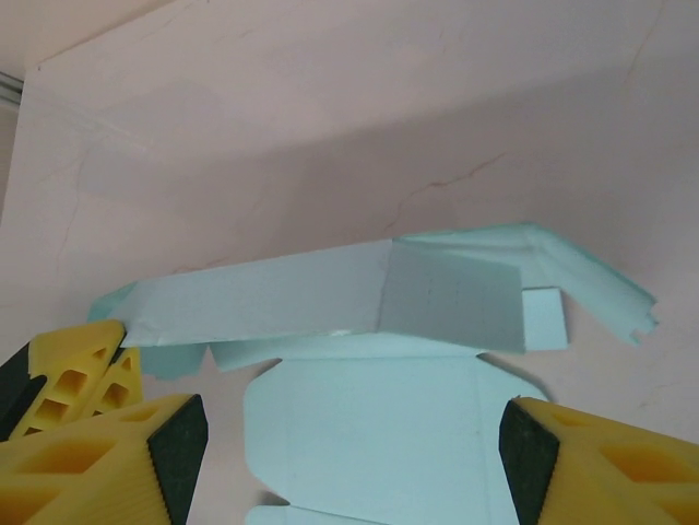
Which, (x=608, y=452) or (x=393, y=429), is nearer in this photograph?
(x=608, y=452)

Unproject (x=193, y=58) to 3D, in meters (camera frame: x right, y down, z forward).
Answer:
(-0.155, -0.205, 0.429)

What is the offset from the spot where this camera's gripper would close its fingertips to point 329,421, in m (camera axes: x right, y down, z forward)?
(-0.014, 0.076, 0.202)

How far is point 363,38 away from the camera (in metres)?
0.323

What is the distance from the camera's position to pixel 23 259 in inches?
22.28

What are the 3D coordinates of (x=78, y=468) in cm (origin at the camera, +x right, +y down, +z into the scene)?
(-4.6, 3.5, 7.2)

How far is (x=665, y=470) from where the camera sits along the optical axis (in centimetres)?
6.6

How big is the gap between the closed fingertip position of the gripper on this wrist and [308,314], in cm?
5.7

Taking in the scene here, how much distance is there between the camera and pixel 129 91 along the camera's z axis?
483 millimetres

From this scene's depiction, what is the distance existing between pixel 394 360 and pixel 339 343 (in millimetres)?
40

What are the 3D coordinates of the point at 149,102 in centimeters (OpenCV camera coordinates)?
(-21.4, -17.3, 45.9)

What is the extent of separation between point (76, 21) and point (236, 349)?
481 mm

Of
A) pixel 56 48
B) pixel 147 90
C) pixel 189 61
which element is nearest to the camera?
pixel 189 61

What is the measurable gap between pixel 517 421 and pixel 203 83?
0.426m

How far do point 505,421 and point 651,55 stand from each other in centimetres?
23.3

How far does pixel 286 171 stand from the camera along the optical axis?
345mm

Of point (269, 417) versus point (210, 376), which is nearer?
point (269, 417)

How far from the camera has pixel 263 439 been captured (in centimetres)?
32.3

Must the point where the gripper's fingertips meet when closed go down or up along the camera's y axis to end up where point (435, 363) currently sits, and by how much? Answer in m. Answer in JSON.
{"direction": "down", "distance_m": 0.028}

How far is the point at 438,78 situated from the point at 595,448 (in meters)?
0.268

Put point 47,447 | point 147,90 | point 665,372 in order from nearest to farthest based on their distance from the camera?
point 47,447
point 665,372
point 147,90

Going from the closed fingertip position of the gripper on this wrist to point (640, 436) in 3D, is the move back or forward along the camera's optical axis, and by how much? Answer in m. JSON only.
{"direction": "back", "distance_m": 0.022}

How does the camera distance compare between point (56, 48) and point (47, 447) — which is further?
point (56, 48)

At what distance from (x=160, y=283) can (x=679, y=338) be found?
9.97 inches

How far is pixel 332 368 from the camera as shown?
29.9 centimetres

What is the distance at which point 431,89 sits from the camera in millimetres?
289

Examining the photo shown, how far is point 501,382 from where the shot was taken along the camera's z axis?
24.1cm
